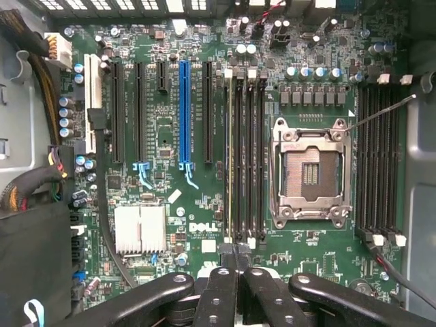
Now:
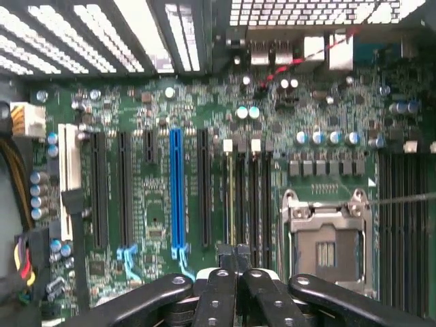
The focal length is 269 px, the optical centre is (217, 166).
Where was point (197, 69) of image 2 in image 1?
[204, 8]
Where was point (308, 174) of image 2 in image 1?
[296, 103]
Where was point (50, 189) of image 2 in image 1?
[75, 113]
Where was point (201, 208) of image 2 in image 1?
[205, 130]
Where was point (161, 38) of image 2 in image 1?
out of view
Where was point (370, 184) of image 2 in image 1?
[350, 115]
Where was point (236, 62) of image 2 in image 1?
[237, 4]
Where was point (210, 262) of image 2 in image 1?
[211, 178]
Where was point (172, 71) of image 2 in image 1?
[182, 11]
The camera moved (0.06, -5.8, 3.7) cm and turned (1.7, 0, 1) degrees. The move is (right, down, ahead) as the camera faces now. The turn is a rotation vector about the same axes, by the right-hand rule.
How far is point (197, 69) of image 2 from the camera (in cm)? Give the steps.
In image 1: (204, 8)
Lens distortion: small
Corrected for the turn = (204, 8) rotated by (-1.7, 0, -1) degrees = (202, 19)
Parallax in y = 19 - 69 = -50 px
Pixels from centre = 19 - 166 = -147 px
Depth = (focal length × move down - pixels from centre × move ahead) / parallax = (269 × (-5.8) - (-147) × 3.7) / (-50) = (-1560.2 - (-543.9)) / (-50) = -1016.3 / (-50) = 20.3 cm
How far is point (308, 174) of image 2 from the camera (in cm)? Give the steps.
In image 1: (296, 103)
Lens distortion: small
Corrected for the turn = (296, 103) rotated by (-1.7, 0, -1) degrees = (294, 110)
Parallax in y = 110 - 174 = -64 px
Pixels from centre = 110 - 166 = -56 px
Depth = (focal length × move down - pixels from centre × move ahead) / parallax = (269 × (-5.8) - (-56) × 3.7) / (-64) = (-1560.2 - (-207.2)) / (-64) = -1353 / (-64) = 21.1 cm
